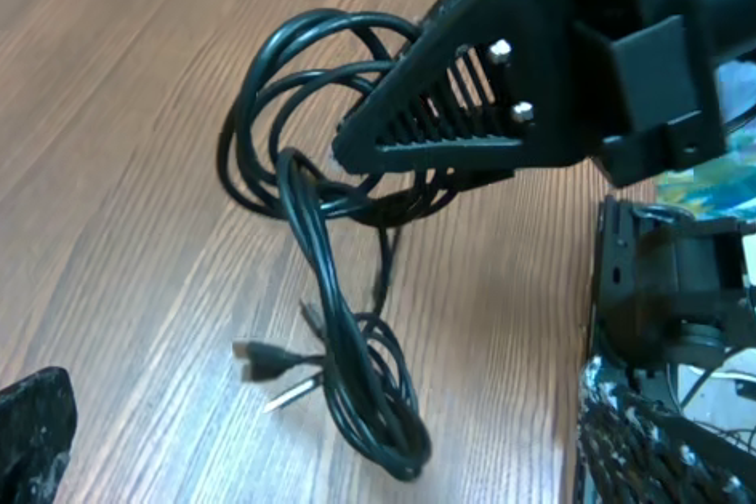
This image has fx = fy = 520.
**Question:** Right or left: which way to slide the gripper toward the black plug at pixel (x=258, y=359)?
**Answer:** left

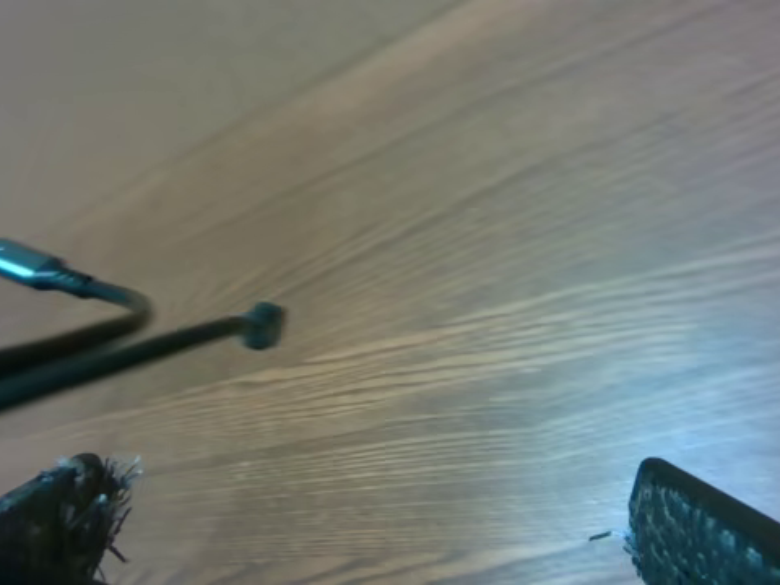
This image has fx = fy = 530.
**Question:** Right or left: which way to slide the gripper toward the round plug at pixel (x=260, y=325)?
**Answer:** left

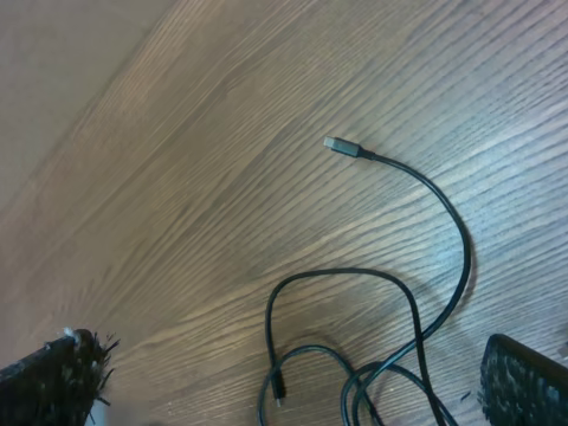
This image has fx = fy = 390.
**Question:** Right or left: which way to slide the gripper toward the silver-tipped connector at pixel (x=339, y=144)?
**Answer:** right

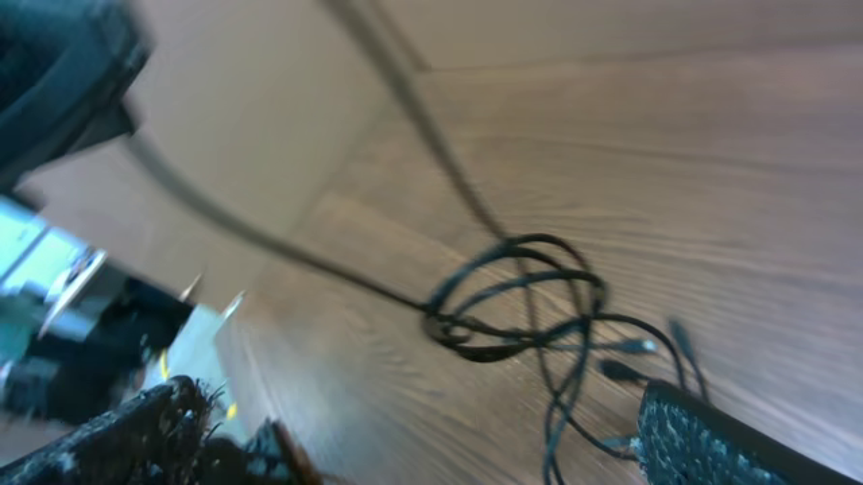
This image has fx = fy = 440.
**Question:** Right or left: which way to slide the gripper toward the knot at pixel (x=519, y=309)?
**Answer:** right

